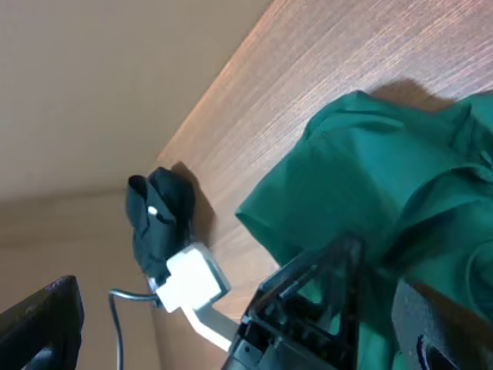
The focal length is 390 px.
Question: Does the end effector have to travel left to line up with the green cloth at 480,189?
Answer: no

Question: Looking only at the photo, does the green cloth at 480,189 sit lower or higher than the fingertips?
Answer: Higher.

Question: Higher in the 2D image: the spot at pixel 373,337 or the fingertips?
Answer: The fingertips.

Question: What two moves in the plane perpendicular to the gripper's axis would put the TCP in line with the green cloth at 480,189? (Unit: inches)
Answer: 6.1in to the right / 2.3in down.

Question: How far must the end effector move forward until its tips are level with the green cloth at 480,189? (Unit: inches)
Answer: 6.1in.

